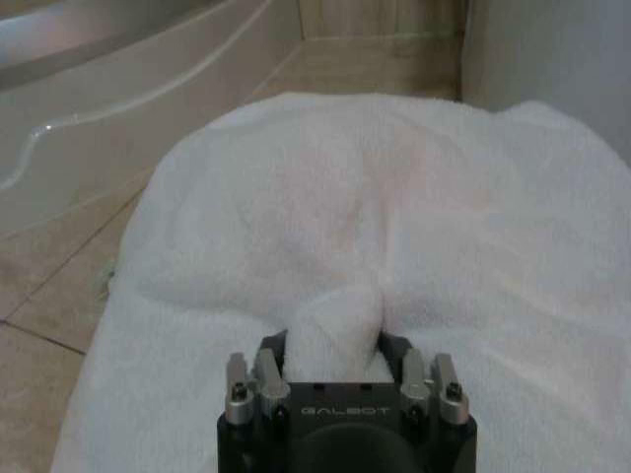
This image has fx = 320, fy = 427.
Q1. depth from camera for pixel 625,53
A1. about 193 mm

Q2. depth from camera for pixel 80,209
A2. about 401 mm

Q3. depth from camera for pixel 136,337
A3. about 183 mm

